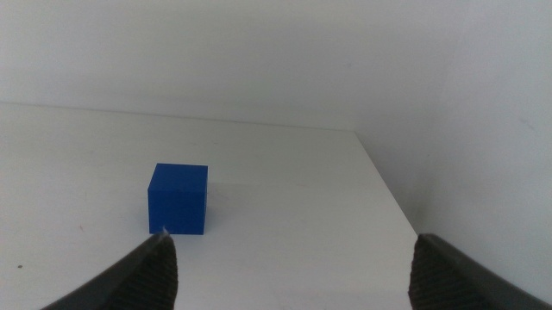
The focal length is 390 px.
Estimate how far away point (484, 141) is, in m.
0.531
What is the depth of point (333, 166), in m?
0.556
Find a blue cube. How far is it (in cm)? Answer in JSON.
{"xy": [177, 189], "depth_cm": 36.2}
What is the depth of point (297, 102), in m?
0.642
